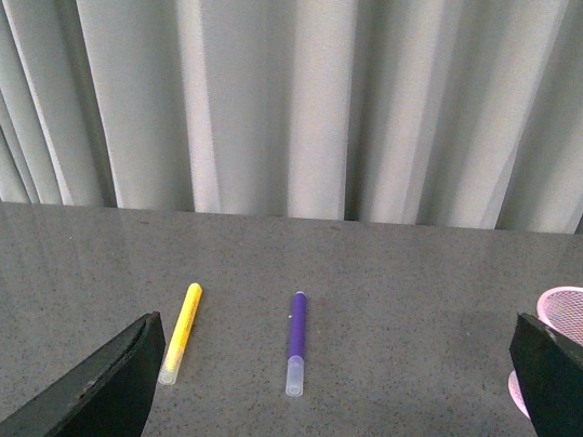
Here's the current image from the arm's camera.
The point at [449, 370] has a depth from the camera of 415 mm.
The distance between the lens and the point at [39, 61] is 554 mm.
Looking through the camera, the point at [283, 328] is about 456 mm away.
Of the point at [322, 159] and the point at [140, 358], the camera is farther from the point at [322, 159].
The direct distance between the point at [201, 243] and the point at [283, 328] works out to 198 mm.
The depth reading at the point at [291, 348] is 421 mm.
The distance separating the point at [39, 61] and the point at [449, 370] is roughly 604 mm.
